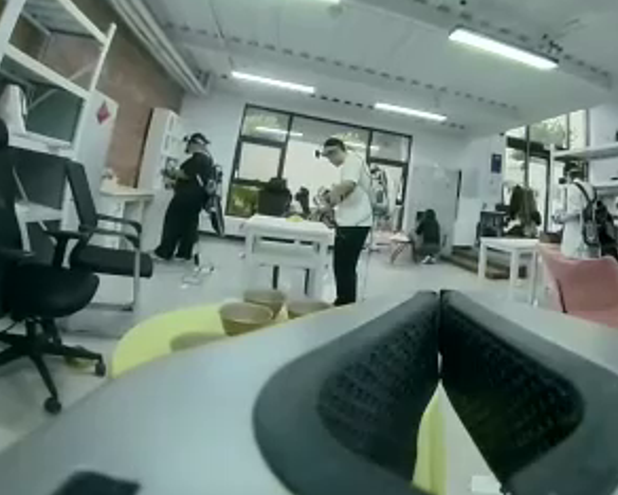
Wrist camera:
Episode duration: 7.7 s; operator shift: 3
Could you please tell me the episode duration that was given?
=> The episode duration given was 7.7 s.
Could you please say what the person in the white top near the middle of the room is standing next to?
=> A white table
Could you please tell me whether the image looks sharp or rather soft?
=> Rather soft and slightly blurry
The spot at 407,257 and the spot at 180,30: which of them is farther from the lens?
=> The spot at 407,257
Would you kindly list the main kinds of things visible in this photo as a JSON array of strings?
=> ["people", "tables", "chairs", "windows", "ceiling lights", "shelves", "bowls", "gripper jaws"]
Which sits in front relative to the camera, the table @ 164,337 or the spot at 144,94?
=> The table @ 164,337
